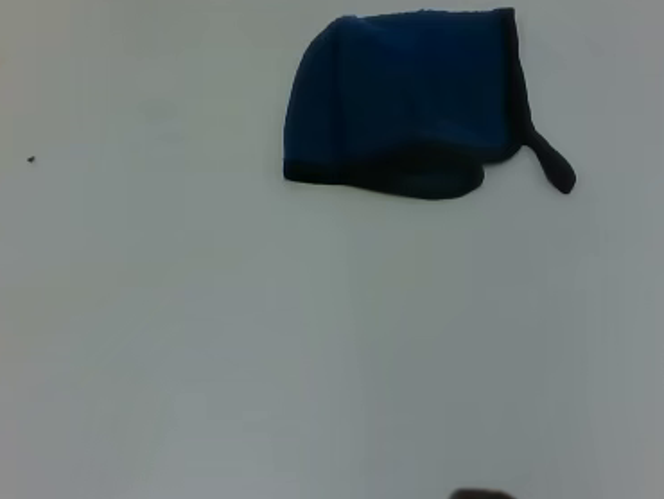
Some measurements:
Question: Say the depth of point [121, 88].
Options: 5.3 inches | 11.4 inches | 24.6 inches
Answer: 24.6 inches

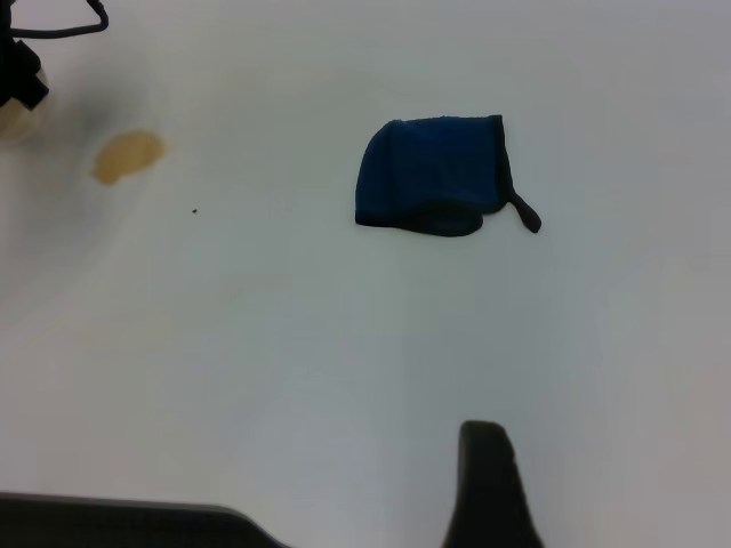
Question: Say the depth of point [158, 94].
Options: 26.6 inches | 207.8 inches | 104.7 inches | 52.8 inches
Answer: 26.6 inches

